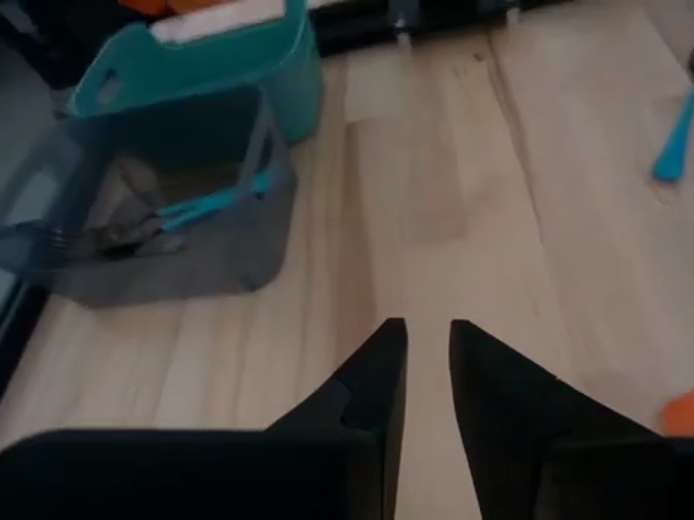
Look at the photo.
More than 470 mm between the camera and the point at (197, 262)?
no
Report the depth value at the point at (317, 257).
It's 341 mm away.
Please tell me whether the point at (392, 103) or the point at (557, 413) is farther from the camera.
That's the point at (392, 103).
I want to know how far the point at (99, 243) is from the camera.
382 mm or so.
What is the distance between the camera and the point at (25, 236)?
Its depth is about 359 mm.
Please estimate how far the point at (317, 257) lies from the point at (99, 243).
That's roughly 176 mm.
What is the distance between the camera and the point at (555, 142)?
336 mm.
